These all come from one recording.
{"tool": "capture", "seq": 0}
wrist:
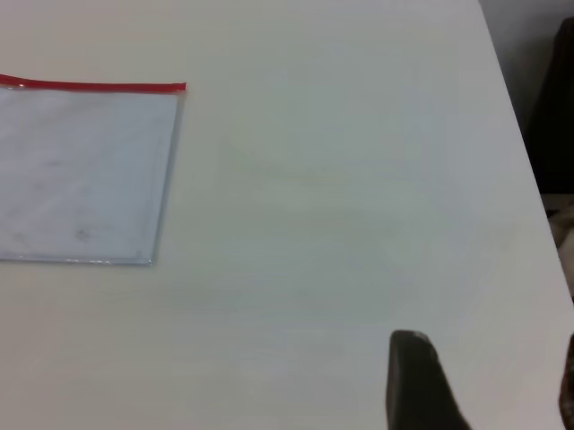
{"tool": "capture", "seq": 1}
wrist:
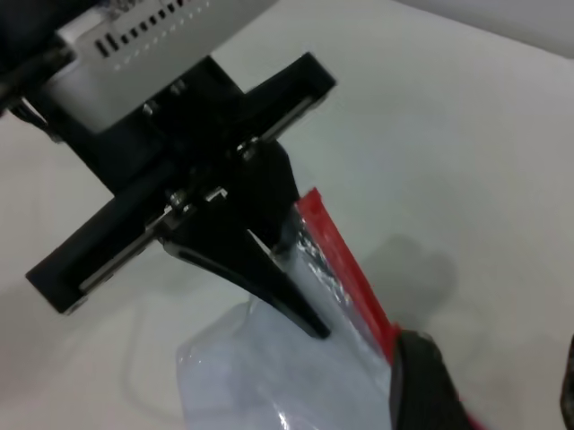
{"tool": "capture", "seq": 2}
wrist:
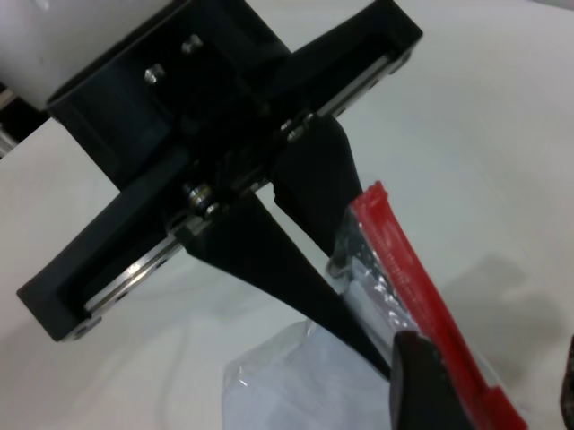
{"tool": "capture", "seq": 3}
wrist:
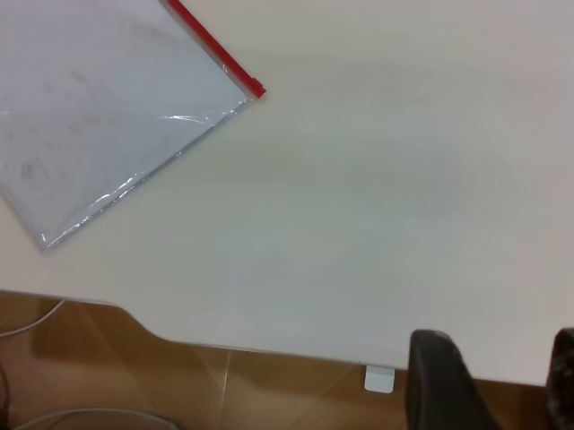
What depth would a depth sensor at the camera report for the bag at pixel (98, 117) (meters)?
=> 0.497 metres.
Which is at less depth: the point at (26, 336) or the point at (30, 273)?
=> The point at (30, 273).
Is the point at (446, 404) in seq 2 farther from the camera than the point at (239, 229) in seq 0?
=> No.
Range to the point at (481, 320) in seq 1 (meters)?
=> 0.318 metres.
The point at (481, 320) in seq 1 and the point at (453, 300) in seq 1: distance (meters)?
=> 0.021 metres.
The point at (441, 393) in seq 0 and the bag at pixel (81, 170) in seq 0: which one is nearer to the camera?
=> The point at (441, 393) in seq 0.
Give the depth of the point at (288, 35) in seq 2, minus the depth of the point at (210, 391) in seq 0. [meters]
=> 0.108 metres.
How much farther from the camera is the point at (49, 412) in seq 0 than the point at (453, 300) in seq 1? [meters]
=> 0.121 metres.
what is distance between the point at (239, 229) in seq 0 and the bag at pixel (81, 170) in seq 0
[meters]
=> 0.179 metres.
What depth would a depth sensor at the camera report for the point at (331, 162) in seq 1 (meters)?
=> 0.449 metres.
